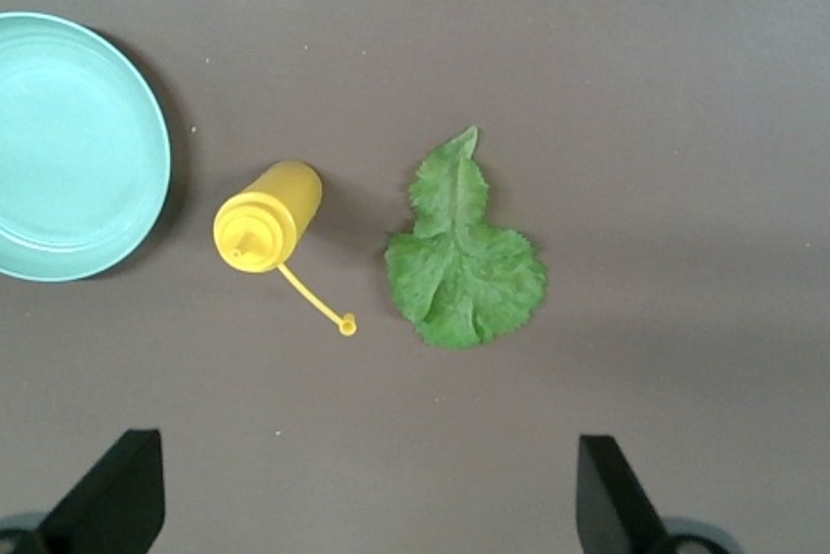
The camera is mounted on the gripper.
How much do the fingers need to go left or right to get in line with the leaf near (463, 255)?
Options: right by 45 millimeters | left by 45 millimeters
right by 45 millimeters
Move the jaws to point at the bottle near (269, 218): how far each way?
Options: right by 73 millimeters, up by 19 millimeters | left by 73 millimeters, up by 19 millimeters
left by 73 millimeters, up by 19 millimeters
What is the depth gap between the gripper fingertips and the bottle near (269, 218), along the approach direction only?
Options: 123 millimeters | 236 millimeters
236 millimeters
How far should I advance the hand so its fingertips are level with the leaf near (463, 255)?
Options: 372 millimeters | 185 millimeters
372 millimeters
